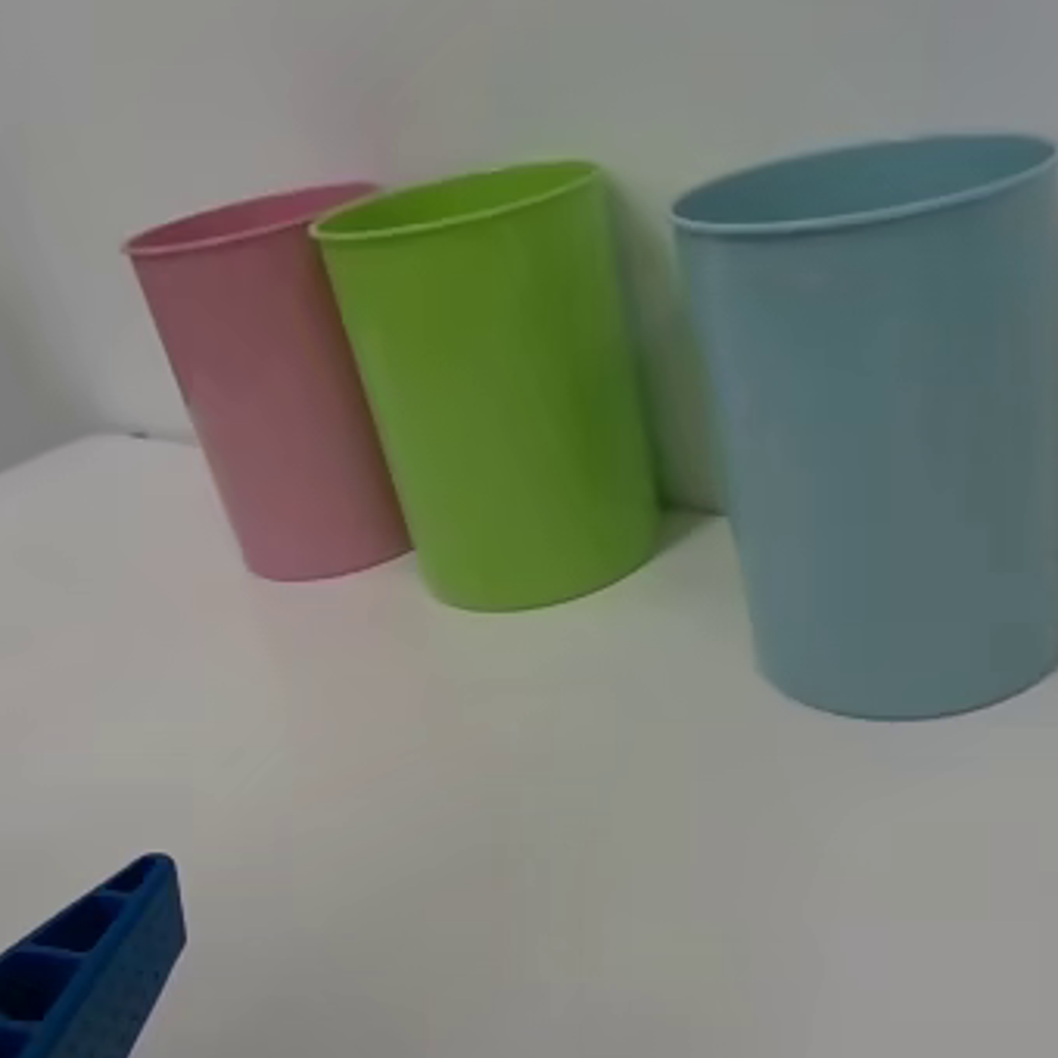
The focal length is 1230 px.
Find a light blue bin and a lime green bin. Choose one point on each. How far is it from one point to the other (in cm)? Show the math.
Light blue bin: pixel (888, 374), depth ≈ 46.0 cm
Lime green bin: pixel (493, 353), depth ≈ 62.5 cm
Offset across the image ≈ 16.9 cm
Depth offset = 62.5 - 46.0 = 16.5 cm
Distance = √(offset across the image² + depth offset²) = √(16.9² + 16.5²) = 23.6 cm
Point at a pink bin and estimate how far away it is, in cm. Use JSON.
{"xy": [253, 331], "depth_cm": 69.9}
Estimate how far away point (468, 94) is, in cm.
73.0
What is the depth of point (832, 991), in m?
0.403
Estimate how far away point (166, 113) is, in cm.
89.9
